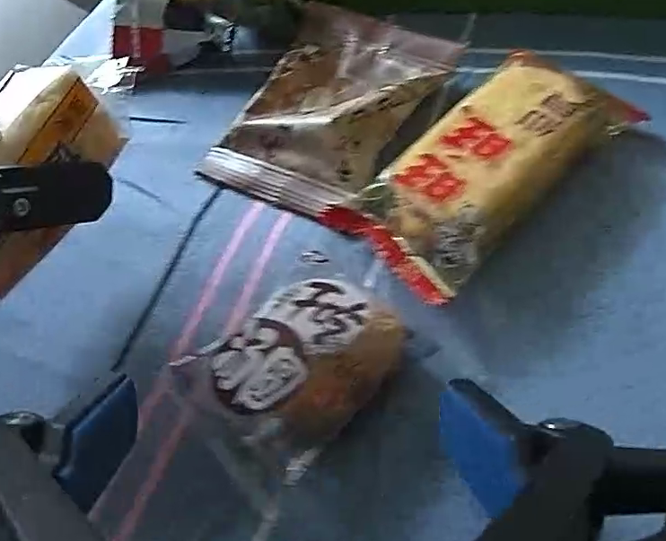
Relative to the brown packet at 336,103, how far back does the surface at 146,30 sit? Report lengths in inches. Answer: Roughly 2.2in
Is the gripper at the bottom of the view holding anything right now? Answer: No, its two blue-padded fingers are apart with nothing gripped between them.
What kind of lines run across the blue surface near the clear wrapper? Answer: Two roughly parallel pink lines run across it.
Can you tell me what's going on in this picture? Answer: A gripper with blue-padded fingers is open over a blue surface scattered with several packaged items that look like snacks.
Could you estimate how far the point at 479,161 is from the camera? Report lengths in inches. Answer: Roughly 7.3in
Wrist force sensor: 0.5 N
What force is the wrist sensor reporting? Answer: 0.5 N
